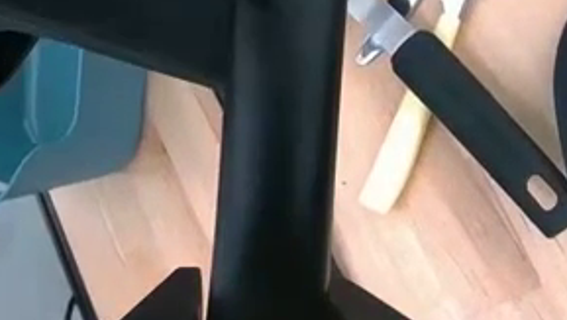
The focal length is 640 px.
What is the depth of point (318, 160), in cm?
8.3
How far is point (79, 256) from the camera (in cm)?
56.2
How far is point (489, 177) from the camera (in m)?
0.327
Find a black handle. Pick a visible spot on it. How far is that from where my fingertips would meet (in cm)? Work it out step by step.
Where the fingertips would meet: pixel (266, 297), depth ≈ 10.9 cm
Black handle: pixel (448, 87), depth ≈ 31.0 cm
Forward = object depth - fingertip depth = 31.0 - 10.9 = 20.1 cm
Right of the fingertips ≈ 10.8 cm
Down from the fingertips ≈ -6.8 cm
Distance = √(forward² + right² + down²) = √(20.1² + 10.8² + (-6.8)²) = 23.8 cm
